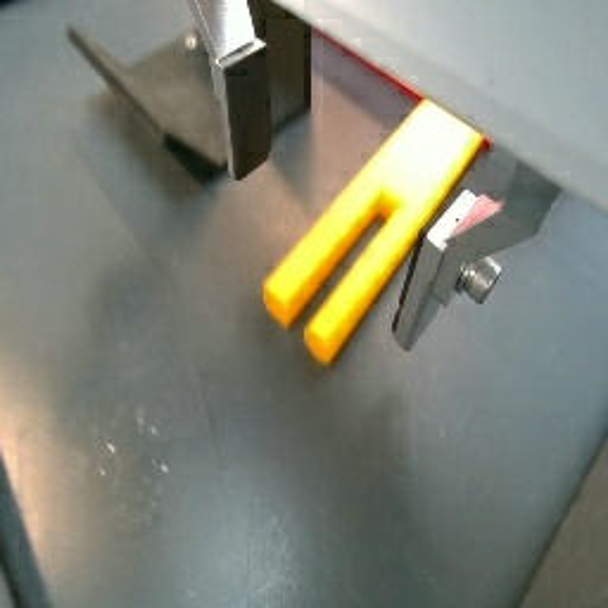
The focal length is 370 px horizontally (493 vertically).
**Question:** I'm trying to figure out if the spot at pixel column 357, row 442 or the spot at pixel column 70, row 321 is closer to the camera. Which?
A: the spot at pixel column 357, row 442 B: the spot at pixel column 70, row 321
**Answer:** A

**Question:** what is distance between the spot at pixel column 286, row 419 and the spot at pixel column 29, row 357
A: 123 mm B: 248 mm C: 503 mm D: 61 mm
**Answer:** A

**Question:** From where this photo was taken, how far away is the spot at pixel column 29, row 357?
A: 108 mm B: 172 mm
**Answer:** B

**Question:** What distance is the spot at pixel column 286, row 419 from the camera at?
A: 77 mm B: 312 mm C: 628 mm D: 155 mm
**Answer:** D

**Question:** How far back from the lens is the spot at pixel column 459, row 414?
A: 50 mm B: 269 mm C: 88 mm D: 154 mm
**Answer:** D

**Question:** What's the spatial distance between the spot at pixel column 70, row 321 and the spot at pixel column 433, row 457?
A: 173 mm B: 98 mm
**Answer:** A

**Question:** please estimate depth for the spot at pixel column 587, row 395
A: 483 mm B: 156 mm C: 850 mm D: 274 mm
**Answer:** B

